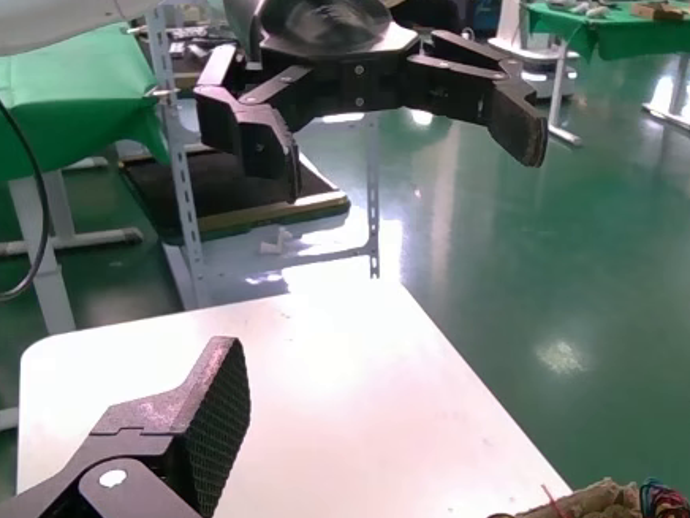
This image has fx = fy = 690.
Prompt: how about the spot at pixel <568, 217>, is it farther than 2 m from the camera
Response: yes

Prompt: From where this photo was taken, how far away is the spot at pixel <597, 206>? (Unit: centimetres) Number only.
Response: 292.3

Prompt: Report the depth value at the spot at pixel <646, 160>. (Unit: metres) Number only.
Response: 3.346

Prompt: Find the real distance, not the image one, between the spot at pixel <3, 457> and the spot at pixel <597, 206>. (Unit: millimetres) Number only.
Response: 2364

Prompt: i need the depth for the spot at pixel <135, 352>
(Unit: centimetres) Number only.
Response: 99.9

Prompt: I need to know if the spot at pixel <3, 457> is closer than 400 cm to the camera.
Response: yes

